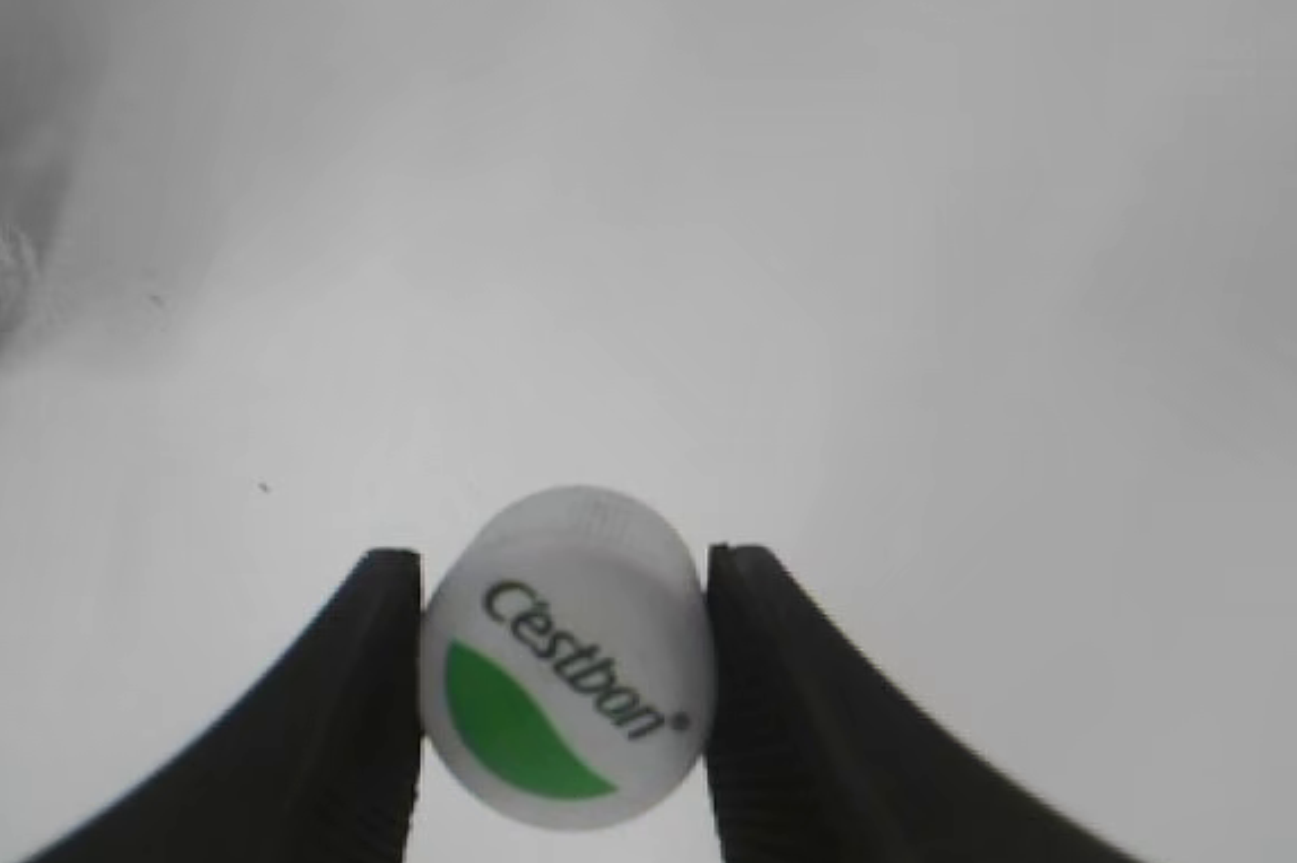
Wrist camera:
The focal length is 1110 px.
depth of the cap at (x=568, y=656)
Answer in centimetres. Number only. 10.7
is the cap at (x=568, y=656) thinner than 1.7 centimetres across No
